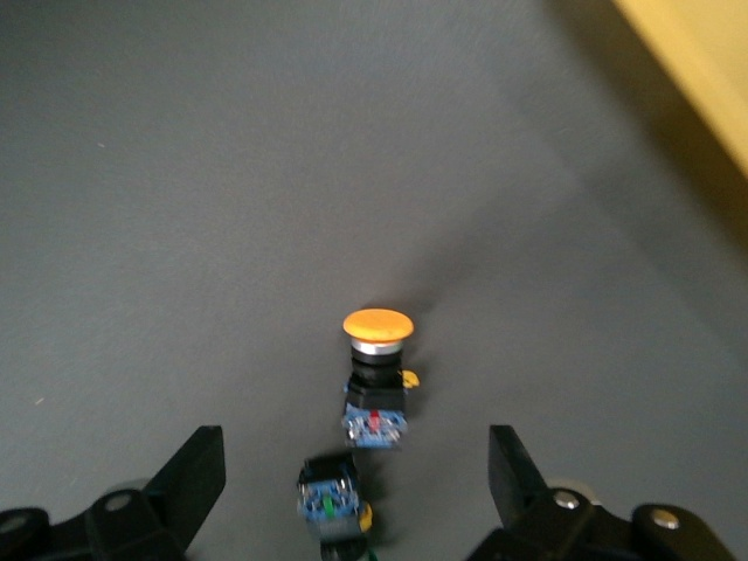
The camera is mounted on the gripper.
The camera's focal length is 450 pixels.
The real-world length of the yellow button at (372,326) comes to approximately 3.9 cm.
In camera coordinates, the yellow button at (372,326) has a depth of 24.8 cm.
